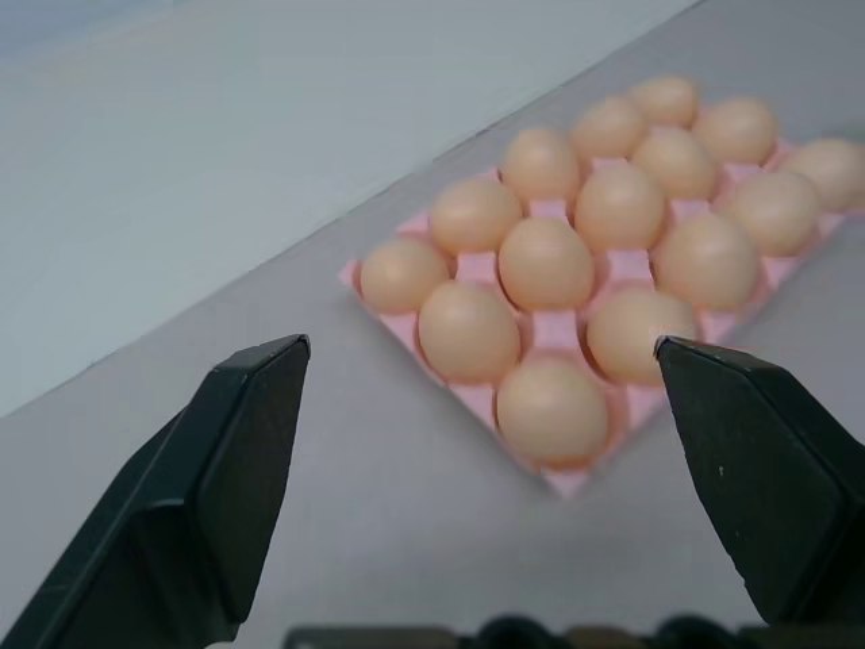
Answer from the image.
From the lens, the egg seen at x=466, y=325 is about 196 millimeters away.
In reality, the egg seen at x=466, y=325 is 38 millimeters wide.
